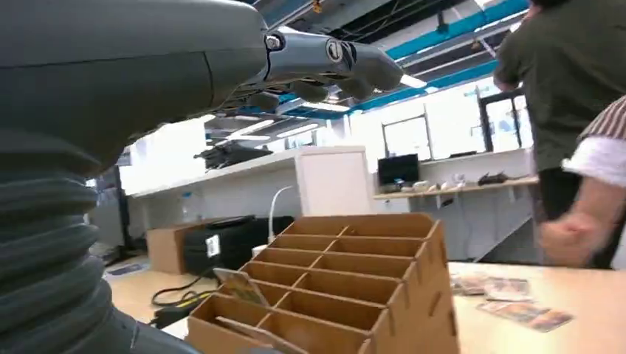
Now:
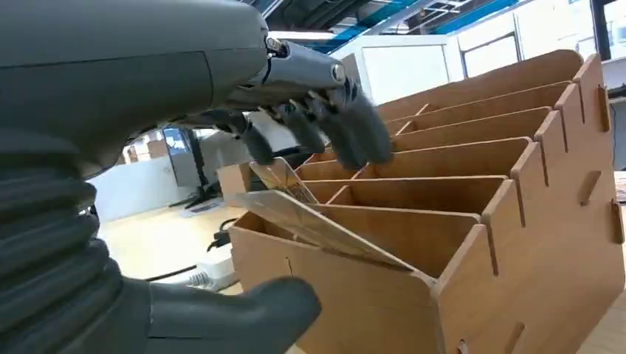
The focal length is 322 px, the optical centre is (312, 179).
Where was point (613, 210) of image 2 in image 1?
[450, 315]
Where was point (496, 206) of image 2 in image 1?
[377, 328]
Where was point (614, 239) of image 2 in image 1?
[452, 333]
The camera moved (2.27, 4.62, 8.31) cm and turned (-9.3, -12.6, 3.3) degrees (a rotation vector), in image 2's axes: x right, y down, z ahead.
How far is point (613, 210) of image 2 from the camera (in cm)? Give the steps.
In image 1: (450, 315)
Lens distortion: small
Without the rotation = (450, 315) rotated by (9.3, 12.6, -3.3) degrees = (540, 259)
Disparity in x = 540 - 613 = -73 px
Pixels from centre = 540 - 312 = 228 px
Depth = (focal length * move right - pixels from centre * move ahead) / disparity = (322 * 2.27 - 228 * 8.31) / (-73) = (730.94 - 1894.68) / (-73) = -1163.74 / (-73) = 15.9 cm
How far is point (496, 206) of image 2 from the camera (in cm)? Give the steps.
In image 1: (377, 328)
Lens distortion: small
Without the rotation = (377, 328) rotated by (9.3, 12.6, -3.3) degrees = (456, 271)
Disparity in y = 271 - 206 = 65 px
Pixels from centre = 271 - 179 = 92 px
Depth = (focal length * move down - pixels from centre * move ahead) / disparity = (322 * 4.62 - 92 * 8.31) / 65 = (1487.64 - 764.52) / 65 = 723.12 / 65 = 11.1 cm
